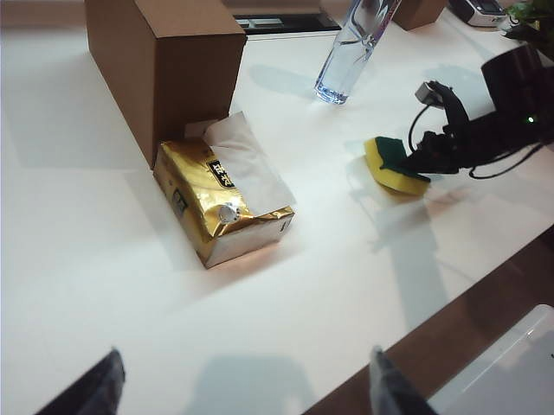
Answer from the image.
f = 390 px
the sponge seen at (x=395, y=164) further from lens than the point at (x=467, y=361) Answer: Yes.
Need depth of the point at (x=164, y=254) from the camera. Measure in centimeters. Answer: 40.7cm.
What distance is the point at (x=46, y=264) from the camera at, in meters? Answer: 0.364m.
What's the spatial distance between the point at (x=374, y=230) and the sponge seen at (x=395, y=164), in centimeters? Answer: 11.2cm.
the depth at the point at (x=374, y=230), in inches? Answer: 20.6in.
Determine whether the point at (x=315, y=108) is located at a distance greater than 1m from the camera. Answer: No.
